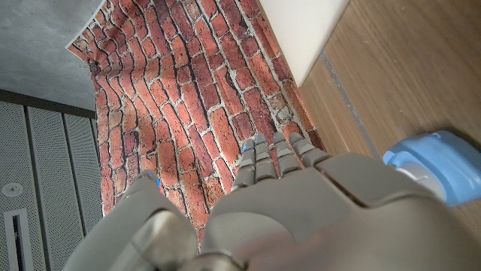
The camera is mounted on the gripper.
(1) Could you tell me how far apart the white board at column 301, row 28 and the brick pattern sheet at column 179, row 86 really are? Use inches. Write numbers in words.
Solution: Nineteen inches
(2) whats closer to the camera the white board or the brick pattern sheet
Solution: The white board
